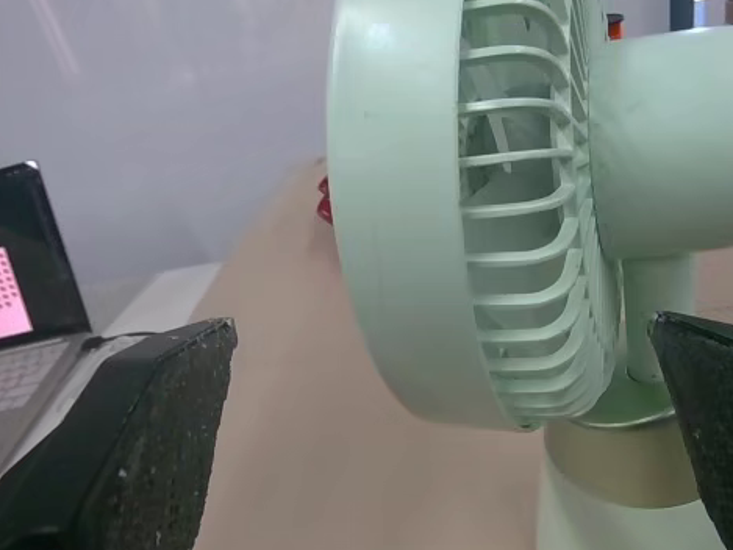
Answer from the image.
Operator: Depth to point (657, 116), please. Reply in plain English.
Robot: From the viewpoint of this photo, point (657, 116) is 12.5 centimeters away.
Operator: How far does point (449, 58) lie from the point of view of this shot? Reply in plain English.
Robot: The range from the camera to point (449, 58) is 9.5 centimeters.
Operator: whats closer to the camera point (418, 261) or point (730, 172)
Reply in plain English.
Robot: Looking at point (418, 261) and point (730, 172), what sits nearer the lens is point (418, 261).
